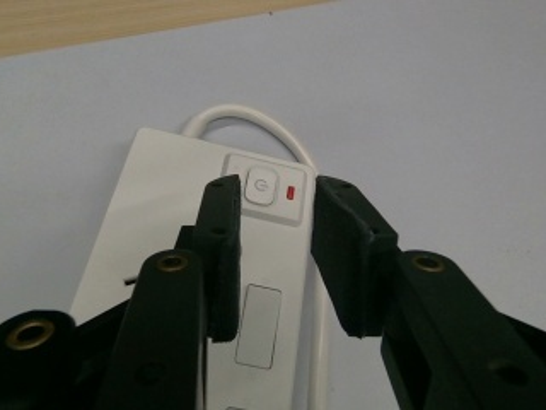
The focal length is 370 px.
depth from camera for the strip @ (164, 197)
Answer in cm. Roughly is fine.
15 centimetres
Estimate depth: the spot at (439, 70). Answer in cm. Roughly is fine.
26 centimetres
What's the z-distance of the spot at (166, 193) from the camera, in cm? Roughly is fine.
16 centimetres
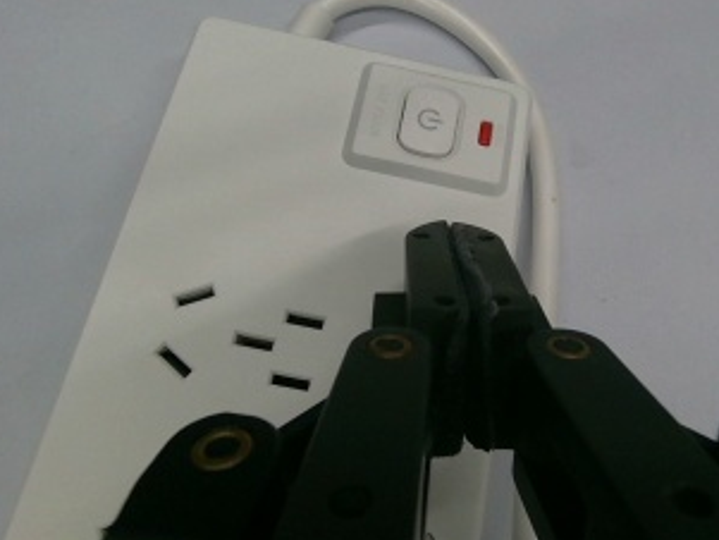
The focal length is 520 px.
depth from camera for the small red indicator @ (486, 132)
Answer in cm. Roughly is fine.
12 centimetres
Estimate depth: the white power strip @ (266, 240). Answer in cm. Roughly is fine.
11 centimetres
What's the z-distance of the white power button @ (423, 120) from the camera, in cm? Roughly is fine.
12 centimetres
